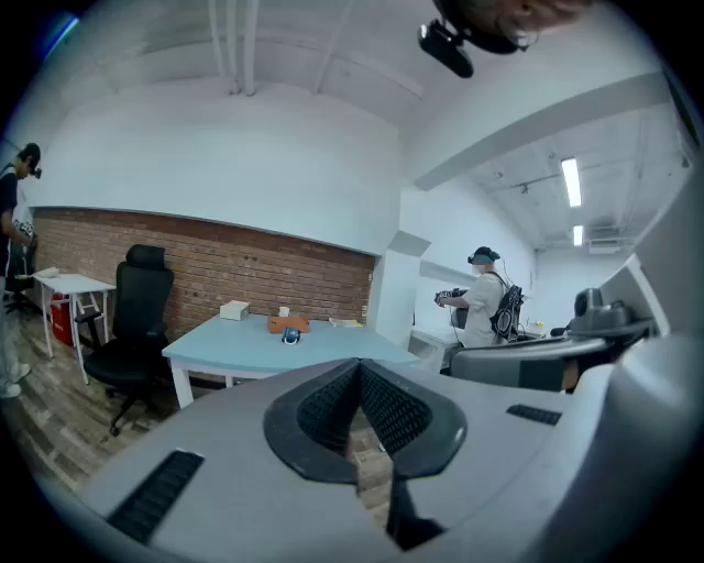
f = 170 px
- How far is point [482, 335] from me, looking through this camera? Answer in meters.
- 1.14 m
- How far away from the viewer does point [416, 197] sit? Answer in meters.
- 1.38 m
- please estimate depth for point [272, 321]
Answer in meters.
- 0.90 m
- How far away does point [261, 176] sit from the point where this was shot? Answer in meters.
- 1.08 m
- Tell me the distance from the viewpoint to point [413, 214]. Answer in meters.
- 1.36 m
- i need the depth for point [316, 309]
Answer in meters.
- 1.41 m
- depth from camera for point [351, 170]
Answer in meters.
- 1.35 m
